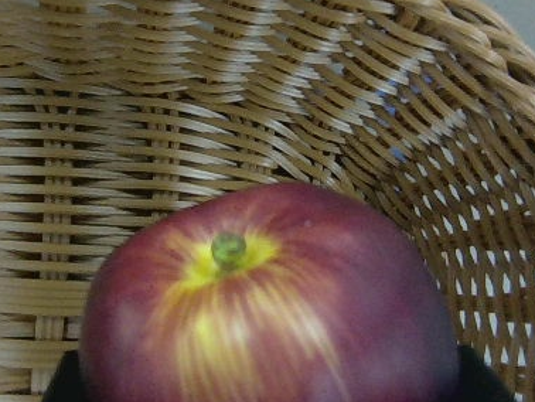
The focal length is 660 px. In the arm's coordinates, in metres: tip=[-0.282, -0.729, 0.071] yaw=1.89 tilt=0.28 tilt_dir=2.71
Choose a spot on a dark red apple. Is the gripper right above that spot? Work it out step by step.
Dark red apple: at (271, 354)
Going straight down, the gripper lands at: (265, 373)
Gap right in the picture ≈ -0.009 m
Gap up in the picture ≈ 0.014 m
Picture right, in the arm's axes = (cos(yaw), sin(yaw)) = (cos(1.89), sin(1.89)) = (-0.314, 0.949)
Picture up, in the arm's axes = (-sin(yaw), cos(yaw)) = (-0.949, -0.314)
Move = gap right · picture right + gap up · picture up = -0.009 · (-0.314, 0.949) + 0.014 · (-0.949, -0.314) = (-0.010, -0.013) m
Target = tip + move = (-0.282, -0.729) + (-0.010, -0.013) = (-0.292, -0.742) m
Distance to move = √((-0.010)² + (-0.013)²) = 0.016 m
Lined up (within 0.02 m)? 0.016 < 0.02, so yes
